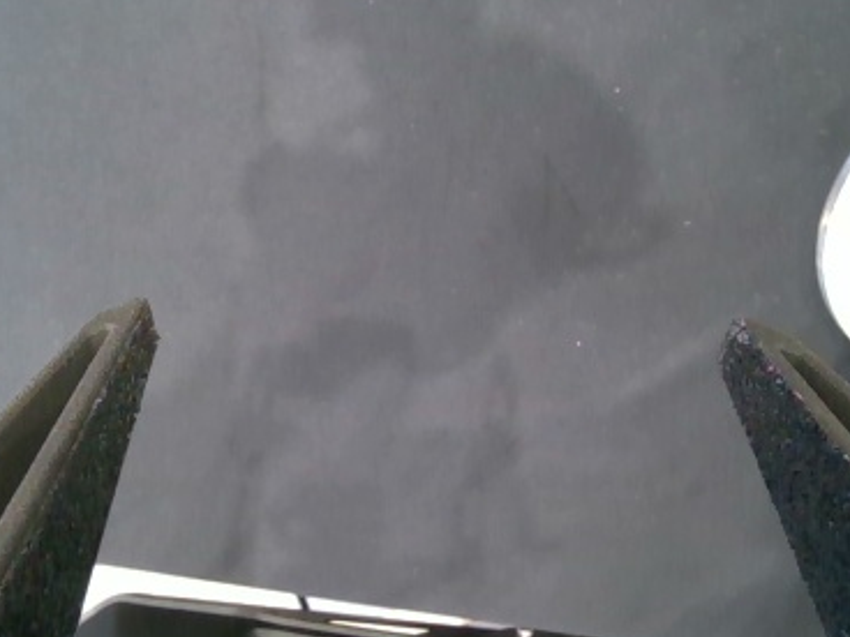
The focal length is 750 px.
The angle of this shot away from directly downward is 25°.
